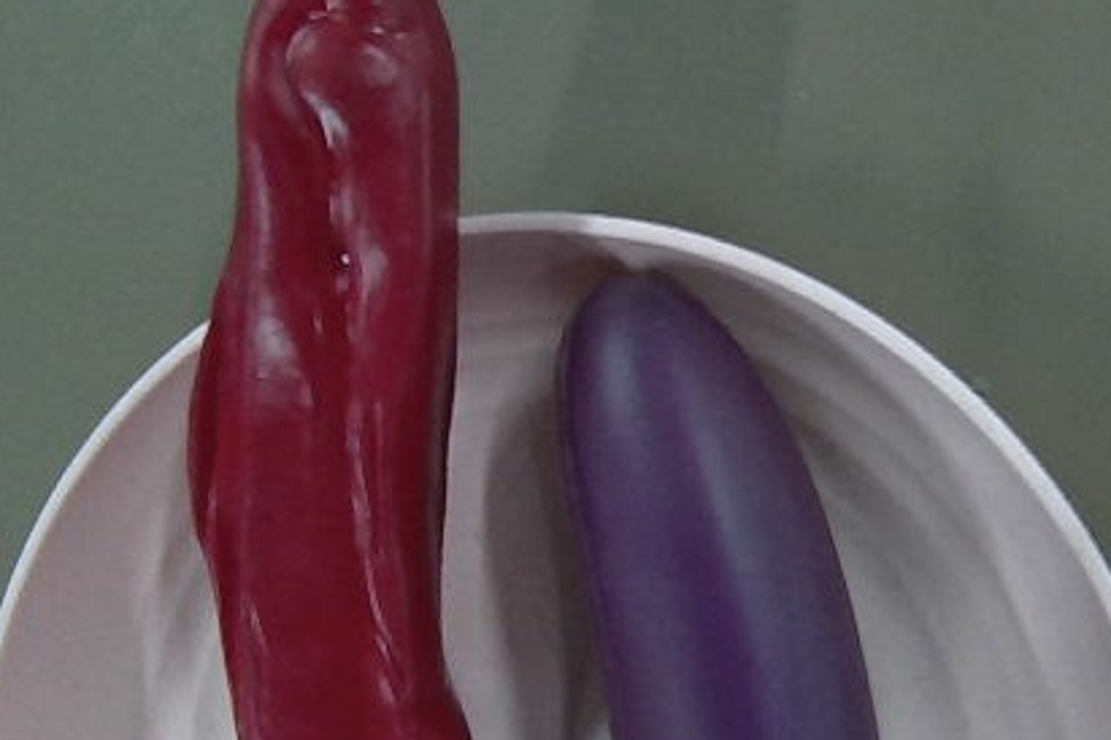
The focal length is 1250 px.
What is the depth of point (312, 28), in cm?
16.6
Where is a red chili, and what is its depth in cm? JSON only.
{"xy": [323, 379], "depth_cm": 17.5}
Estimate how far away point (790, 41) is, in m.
0.212
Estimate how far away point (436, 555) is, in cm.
18.8
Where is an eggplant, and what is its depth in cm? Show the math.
Position in the image: (744, 733)
Opposite edges: (609, 722), (870, 691)
Size in pixels = √((870 − 609)² + (722 − 691)²) = 263 px
Physical size ≈ 3.8 cm
Depth = focal length × physical size / size in pixels = 1250 × 3.8 / 263 = 18.1 cm
